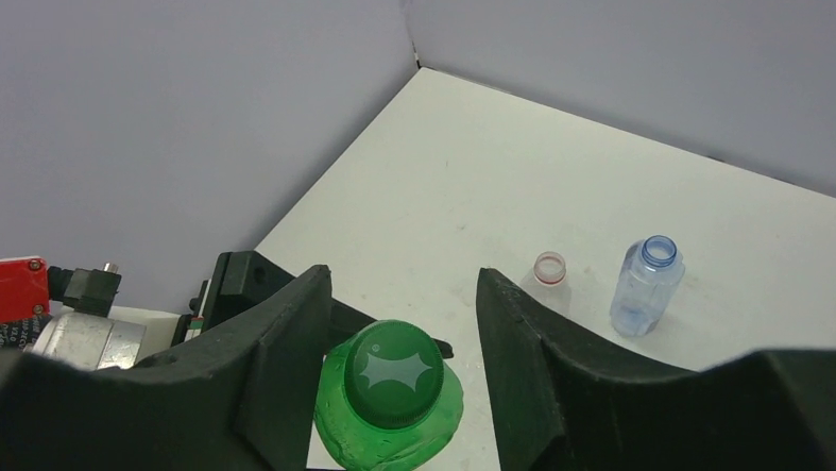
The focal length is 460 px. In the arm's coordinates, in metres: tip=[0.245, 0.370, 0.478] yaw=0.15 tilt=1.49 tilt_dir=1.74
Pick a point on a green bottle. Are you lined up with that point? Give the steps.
Green bottle: at (390, 397)
Where the gripper would land, going straight down: (503, 462)
Gap right in the image ~ -0.005 m
Gap up in the image ~ -0.038 m, ignoring height (the point only appears above the landing spot because of the viewpoint)
Image right, in the arm's axes = (cos(yaw), sin(yaw)) = (cos(0.15), sin(0.15)) = (0.989, 0.149)
Image up, in the arm's axes = (-sin(yaw), cos(yaw)) = (-0.149, 0.989)
Move = gap right * image right + gap up * image up = -0.005 * (0.989, 0.149) + (-0.038) * (-0.149, 0.989) = (0.001, -0.038) m
Target = tip + move = (0.245, 0.370) + (0.001, -0.038) = (0.246, 0.332) m
Length of the move = sqrt(0.001**2 + (-0.038)**2) = 0.038 m
Lined up (within 0.02 m)? 0.038 >= 0.02, so no
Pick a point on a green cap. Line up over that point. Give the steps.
Green cap: at (393, 362)
Where the gripper would land, going straight down: (503, 462)
Gap right in the image ~ -0.003 m
Gap up in the image ~ -0.028 m, ignoring height (the point only appears above the landing spot because of the viewpoint)
Image right, in the arm's axes = (cos(yaw), sin(yaw)) = (cos(0.15), sin(0.15)) = (0.989, 0.149)
Image up, in the arm's axes = (-sin(yaw), cos(yaw)) = (-0.149, 0.989)
Move = gap right * image right + gap up * image up = -0.003 * (0.989, 0.149) + (-0.028) * (-0.149, 0.989) = (0.001, -0.028) m
Target = tip + move = (0.245, 0.370) + (0.001, -0.028) = (0.246, 0.342) m
Length of the move = sqrt(0.001**2 + (-0.028)**2) = 0.028 m
Lined up to begin with (within 0.02 m)? 0.028 >= 0.02, so no
